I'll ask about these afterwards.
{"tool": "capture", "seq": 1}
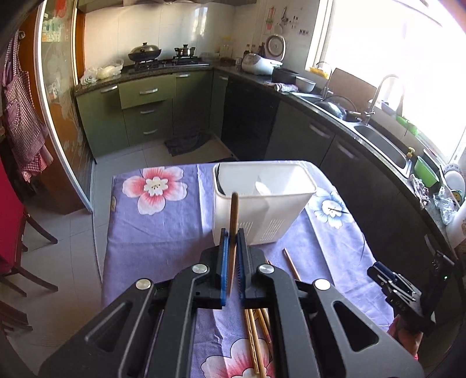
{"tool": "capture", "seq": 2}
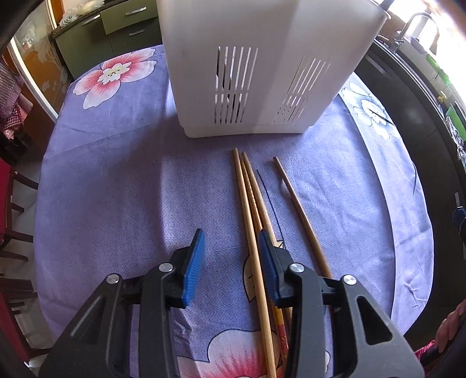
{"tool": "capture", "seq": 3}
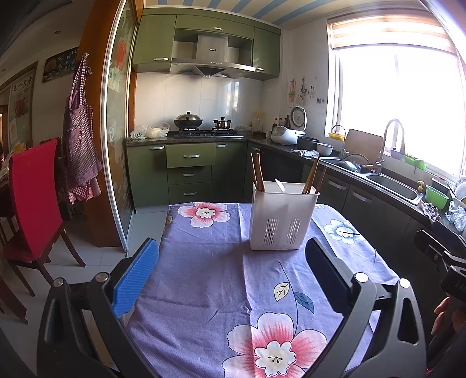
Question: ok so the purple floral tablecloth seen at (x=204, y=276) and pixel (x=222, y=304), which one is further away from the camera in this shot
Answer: That would be the purple floral tablecloth seen at (x=204, y=276).

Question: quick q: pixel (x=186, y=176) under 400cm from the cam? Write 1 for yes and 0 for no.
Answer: 1

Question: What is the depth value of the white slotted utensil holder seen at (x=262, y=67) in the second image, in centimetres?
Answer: 9.2cm, roughly.

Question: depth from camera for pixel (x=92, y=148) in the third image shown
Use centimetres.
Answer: I'd say 88.3cm.

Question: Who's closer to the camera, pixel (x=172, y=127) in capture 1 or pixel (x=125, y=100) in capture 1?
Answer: Pixel (x=125, y=100) in capture 1 is nearer the lens.

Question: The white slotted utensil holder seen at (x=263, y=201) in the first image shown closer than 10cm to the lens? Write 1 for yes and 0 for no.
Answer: 0

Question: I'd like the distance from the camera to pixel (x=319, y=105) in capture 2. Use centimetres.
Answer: Roughly 13.1cm from the viewpoint.

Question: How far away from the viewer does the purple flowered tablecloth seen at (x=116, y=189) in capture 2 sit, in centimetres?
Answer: Roughly 13.9cm.

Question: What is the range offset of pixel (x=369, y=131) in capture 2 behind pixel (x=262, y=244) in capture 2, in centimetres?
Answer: Depth difference is 10.0cm.

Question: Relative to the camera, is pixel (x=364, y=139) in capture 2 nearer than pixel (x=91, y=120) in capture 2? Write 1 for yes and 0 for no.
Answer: 0

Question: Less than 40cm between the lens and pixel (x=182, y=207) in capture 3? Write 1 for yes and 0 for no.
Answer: 0

